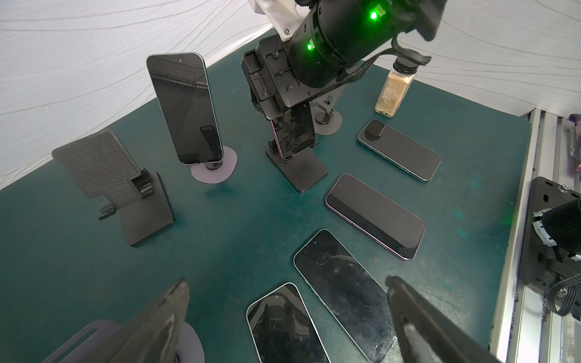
Question: Give the vector from the gripper fingertips to the spice jar in centimetres, in the camera frame with x right, y down, z forward.
Answer: 21.5, -20.4, 30.6

